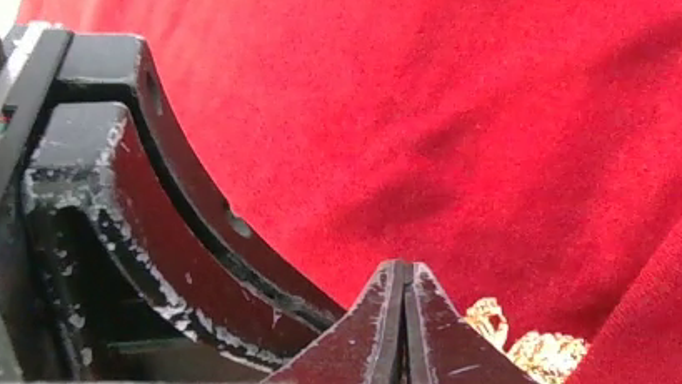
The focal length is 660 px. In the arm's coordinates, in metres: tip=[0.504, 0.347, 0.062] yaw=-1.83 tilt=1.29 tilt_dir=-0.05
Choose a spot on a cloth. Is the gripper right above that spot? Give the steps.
Cloth: at (534, 14)
Going straight down, the gripper lands at: (402, 275)
Gap right in the picture ≈ 0.025 m
Gap up in the picture ≈ 0.077 m
Picture right, in the arm's axes = (cos(yaw), sin(yaw)) = (cos(-1.83), sin(-1.83)) = (-0.256, -0.967)
Picture up, in the arm's axes = (-sin(yaw), cos(yaw)) = (0.967, -0.256)
Move = gap right · picture right + gap up · picture up = 0.025 · (-0.256, -0.967) + 0.077 · (0.967, -0.256) = (0.068, -0.044) m
Target = tip + move = (0.504, 0.347) + (0.068, -0.044) = (0.572, 0.303) m
Length of the move = √(0.068² + (-0.044)²) = 0.081 m
Lined up (within 0.02 m)? 0.081 ≥ 0.02, so no
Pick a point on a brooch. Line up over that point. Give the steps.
Brooch: at (534, 344)
Going straight down, the gripper lands at: (402, 275)
Gap right in the picture ≈ 0.016 m
Gap up in the picture ≈ -0.014 m
Picture right, in the arm's axes = (cos(yaw), sin(yaw)) = (cos(-1.83), sin(-1.83)) = (-0.256, -0.967)
Picture up, in the arm's axes = (-sin(yaw), cos(yaw)) = (0.967, -0.256)
Move = gap right · picture right + gap up · picture up = 0.016 · (-0.256, -0.967) + (-0.014) · (0.967, -0.256) = (-0.018, -0.012) m
Target = tip + move = (0.504, 0.347) + (-0.018, -0.012) = (0.486, 0.335) m
Length of the move = √((-0.018)² + (-0.012)²) = 0.022 m
Lined up to begin with (within 0.02 m)? 0.022 ≥ 0.02, so no
